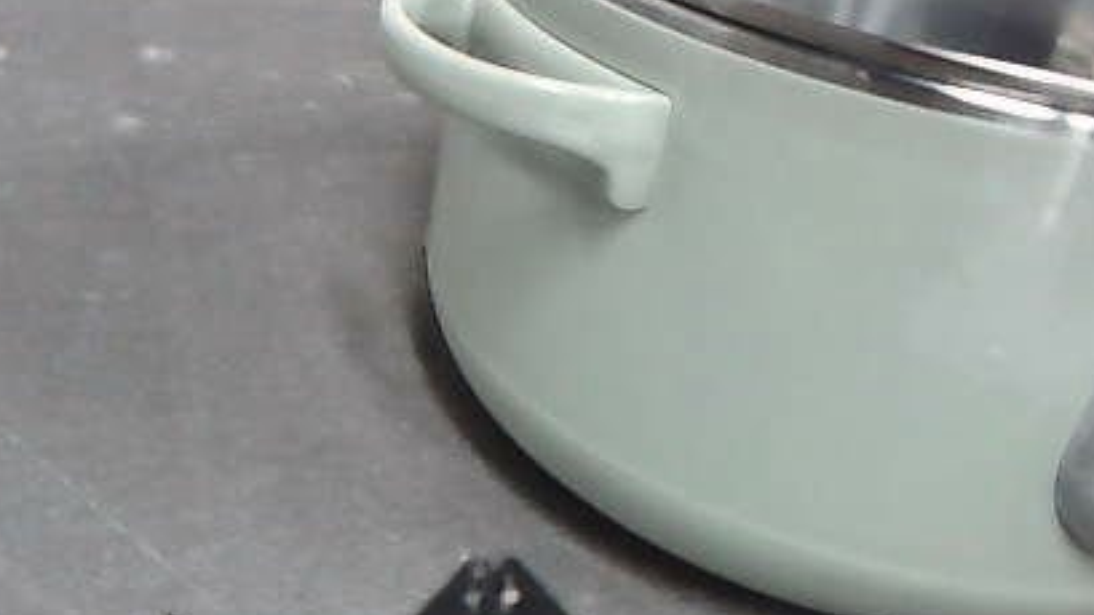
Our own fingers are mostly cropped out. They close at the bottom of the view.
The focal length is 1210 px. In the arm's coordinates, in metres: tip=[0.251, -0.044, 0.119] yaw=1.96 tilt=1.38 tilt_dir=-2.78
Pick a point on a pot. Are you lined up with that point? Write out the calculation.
Pot: pixel (878, 217)
Going straight down, the gripper lands: below the picture
Gap right in the picture ≈ 0.070 m
Gap up in the picture ≈ 0.100 m
Picture right, in the arm's axes = (cos(yaw), sin(yaw)) = (cos(1.96), sin(1.96)) = (-0.379, 0.925)
Picture up, in the arm's axes = (-sin(yaw), cos(yaw)) = (-0.925, -0.379)
Move = gap right × picture right + gap up × picture up = 0.070 × (-0.379, 0.925) + 0.100 × (-0.925, -0.379) = (-0.119, 0.027) m
Goal = tip + move = (0.251, -0.044) + (-0.119, 0.027) = (0.132, -0.017) m
Length of the move = √((-0.119)² + 0.027²) = 0.122 m
Lined up (within 0.02 m)? 0.122 ≥ 0.02, so no
